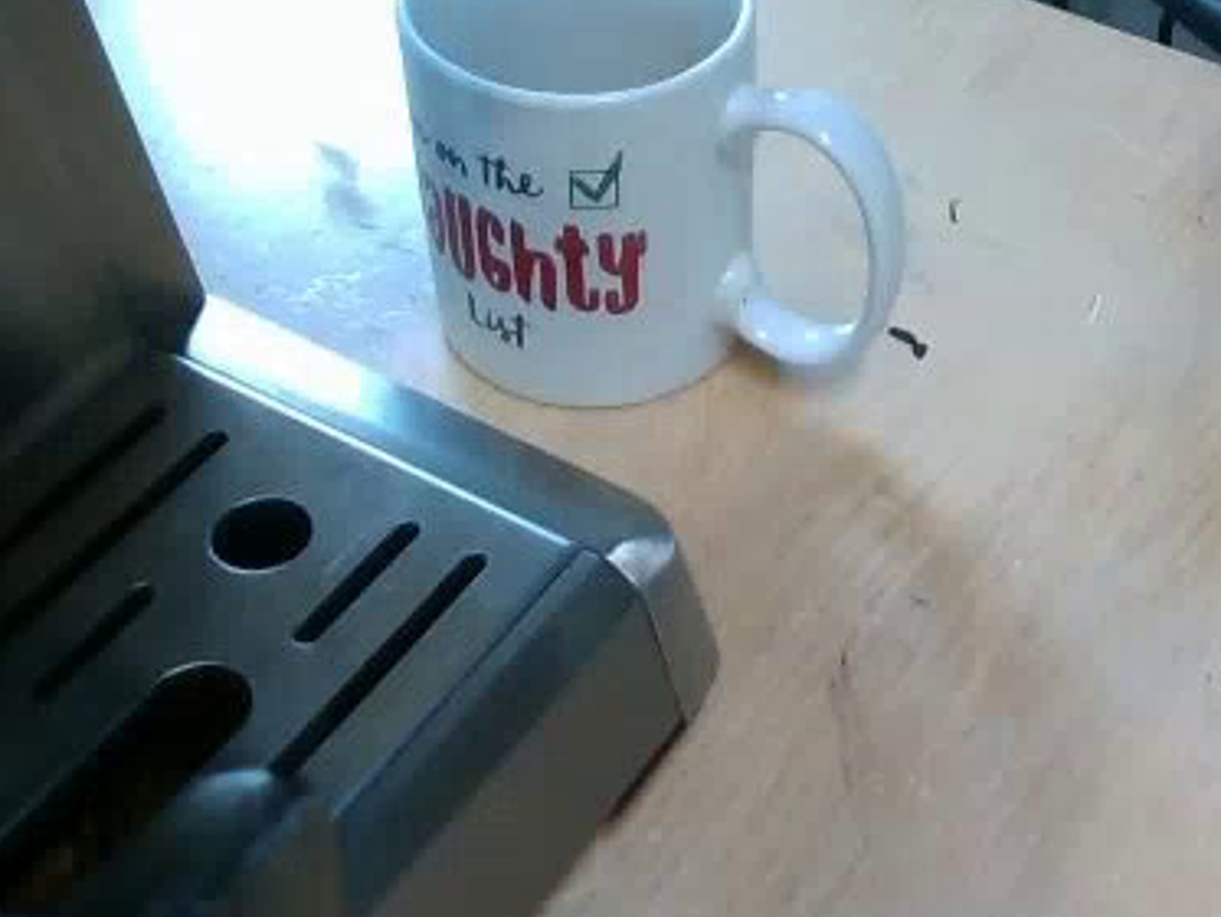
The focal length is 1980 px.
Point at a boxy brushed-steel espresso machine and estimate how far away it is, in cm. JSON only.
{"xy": [224, 679], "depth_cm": 35.7}
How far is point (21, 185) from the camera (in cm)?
37.1
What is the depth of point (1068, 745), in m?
0.425
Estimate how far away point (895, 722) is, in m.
0.427
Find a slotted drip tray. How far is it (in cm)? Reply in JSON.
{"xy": [201, 584], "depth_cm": 36.9}
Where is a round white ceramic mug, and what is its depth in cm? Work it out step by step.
Position in the image: (581, 50)
Edges: (421, 181), (853, 109)
Size in the image = √((853 - 421)² + (181 - 109)²) = 438 px
True size ≈ 10.0 cm
Distance from the camera = focal length × true size / size in the image = 1980 × 10.0 / 438 = 45.2 cm
